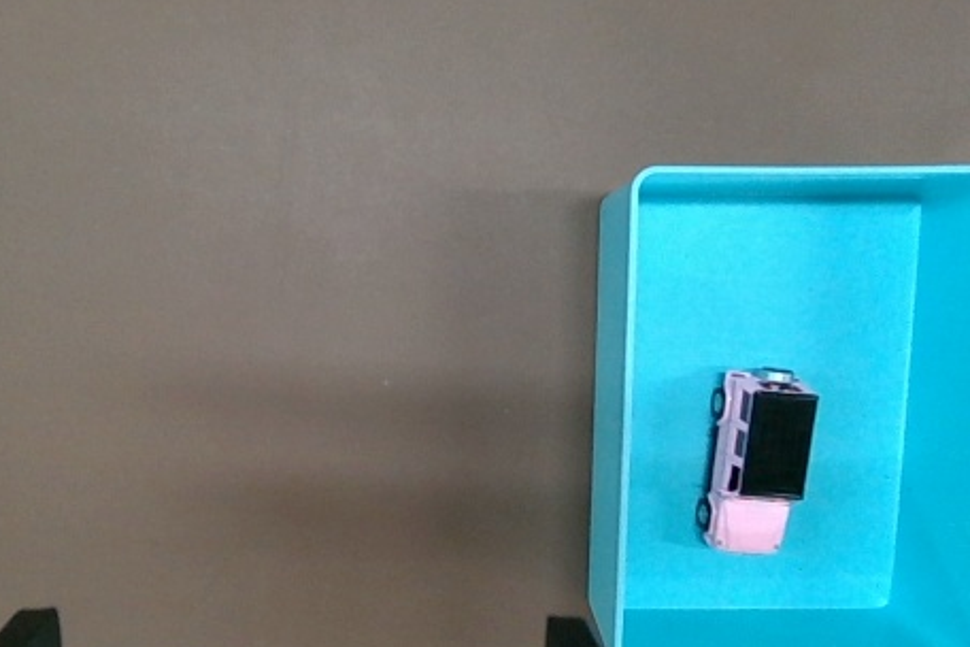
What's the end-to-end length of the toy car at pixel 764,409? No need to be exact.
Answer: 5 in.
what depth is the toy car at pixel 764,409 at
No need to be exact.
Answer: 21 in.
